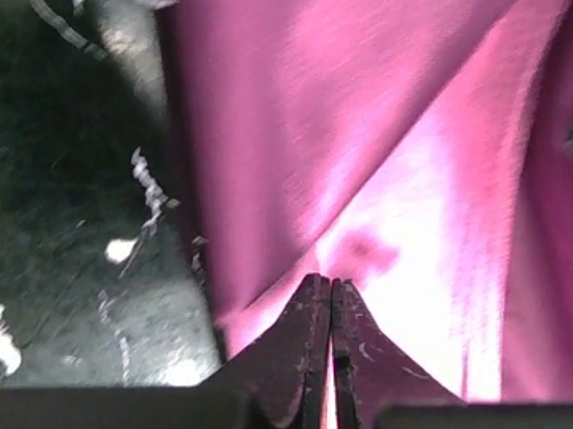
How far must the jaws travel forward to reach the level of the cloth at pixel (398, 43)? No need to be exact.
3 cm.

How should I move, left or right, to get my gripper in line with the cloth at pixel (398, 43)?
That's right.

